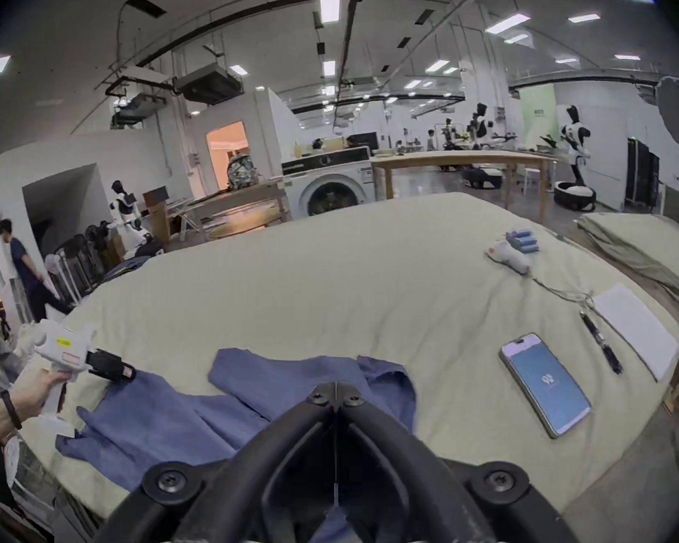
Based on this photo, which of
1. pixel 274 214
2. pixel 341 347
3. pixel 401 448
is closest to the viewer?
pixel 401 448

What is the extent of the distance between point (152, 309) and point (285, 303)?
45.0 cm

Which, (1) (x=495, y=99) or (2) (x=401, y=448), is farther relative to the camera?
(1) (x=495, y=99)

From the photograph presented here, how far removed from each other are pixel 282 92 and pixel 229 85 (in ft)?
9.670

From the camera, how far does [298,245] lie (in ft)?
2.534

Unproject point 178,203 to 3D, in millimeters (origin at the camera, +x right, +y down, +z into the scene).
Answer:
(-3903, -1696, 4782)

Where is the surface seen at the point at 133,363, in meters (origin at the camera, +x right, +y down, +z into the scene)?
(-0.447, 0.196, 0.358)

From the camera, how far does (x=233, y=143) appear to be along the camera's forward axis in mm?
5647

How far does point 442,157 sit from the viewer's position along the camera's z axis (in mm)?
1429

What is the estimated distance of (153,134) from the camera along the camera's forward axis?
4278 mm

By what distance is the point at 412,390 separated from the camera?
0.814 ft

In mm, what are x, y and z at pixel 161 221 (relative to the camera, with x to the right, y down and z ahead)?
(-3753, -1091, 4053)

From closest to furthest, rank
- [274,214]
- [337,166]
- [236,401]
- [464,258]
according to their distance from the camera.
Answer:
1. [236,401]
2. [464,258]
3. [337,166]
4. [274,214]

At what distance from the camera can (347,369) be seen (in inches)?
11.51

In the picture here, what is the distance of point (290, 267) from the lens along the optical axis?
625 mm

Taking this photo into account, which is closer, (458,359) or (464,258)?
(458,359)

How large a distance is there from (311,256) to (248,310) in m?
0.252

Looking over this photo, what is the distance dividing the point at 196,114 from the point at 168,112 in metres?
0.861

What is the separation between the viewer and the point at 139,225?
2966 mm

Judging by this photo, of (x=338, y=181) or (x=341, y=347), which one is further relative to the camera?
(x=338, y=181)

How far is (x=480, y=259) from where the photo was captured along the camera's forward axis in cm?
48.5

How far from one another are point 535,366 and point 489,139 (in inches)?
174.91

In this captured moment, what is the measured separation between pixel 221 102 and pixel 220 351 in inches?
282.11
